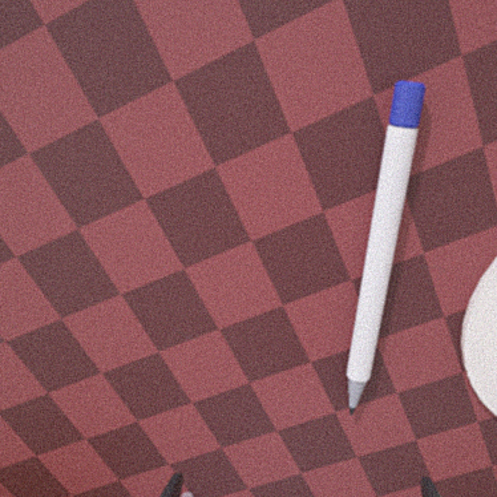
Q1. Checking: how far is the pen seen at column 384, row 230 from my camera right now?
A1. 14.9 cm

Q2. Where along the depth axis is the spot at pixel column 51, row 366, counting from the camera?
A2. 18.7 cm

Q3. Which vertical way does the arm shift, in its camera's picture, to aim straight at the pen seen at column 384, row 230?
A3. Up

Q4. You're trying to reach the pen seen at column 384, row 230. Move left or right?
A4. Right

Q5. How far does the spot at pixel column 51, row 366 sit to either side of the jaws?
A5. Left 10.1 cm

